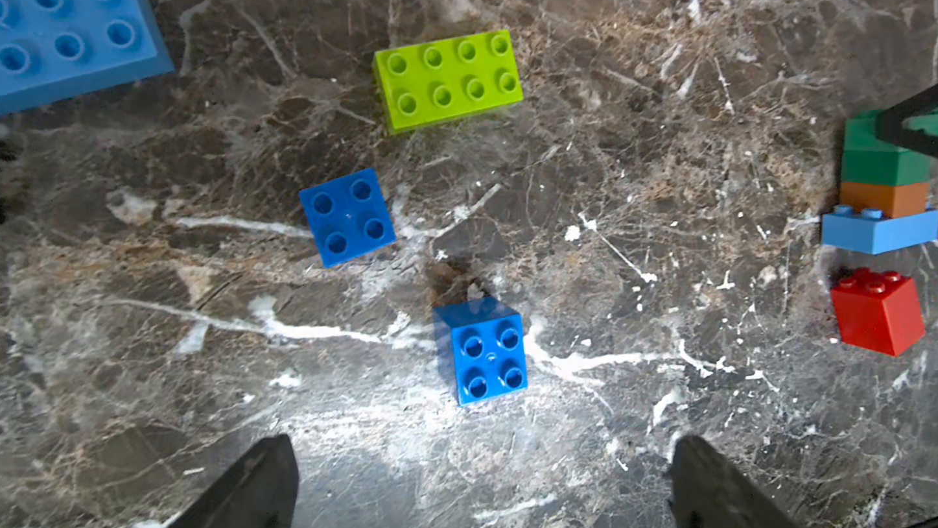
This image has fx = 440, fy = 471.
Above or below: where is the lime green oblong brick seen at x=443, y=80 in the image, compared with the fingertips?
In the image, the lime green oblong brick seen at x=443, y=80 is above the fingertips.

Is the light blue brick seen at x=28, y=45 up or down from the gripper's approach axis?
It's up.

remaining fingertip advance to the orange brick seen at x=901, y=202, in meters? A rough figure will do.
It's 0.19 meters.

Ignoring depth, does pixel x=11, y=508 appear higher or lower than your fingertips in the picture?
Pixel x=11, y=508 is lower in the picture.

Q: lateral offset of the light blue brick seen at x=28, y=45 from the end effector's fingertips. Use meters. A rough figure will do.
Looks like 0.15 meters left.

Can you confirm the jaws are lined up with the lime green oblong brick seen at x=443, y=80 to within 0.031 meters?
No

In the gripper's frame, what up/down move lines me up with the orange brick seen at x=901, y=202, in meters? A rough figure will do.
Move 0.03 meters down.

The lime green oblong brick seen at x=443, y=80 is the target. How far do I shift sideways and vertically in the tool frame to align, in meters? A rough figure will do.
Move 0.02 meters left and 0.05 meters up.

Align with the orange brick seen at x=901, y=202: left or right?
Hmm, right.

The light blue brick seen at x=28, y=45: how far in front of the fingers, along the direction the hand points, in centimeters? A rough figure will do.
About 10 centimeters.

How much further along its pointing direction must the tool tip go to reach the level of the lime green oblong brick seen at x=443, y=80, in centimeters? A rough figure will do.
Roughly 14 centimeters.

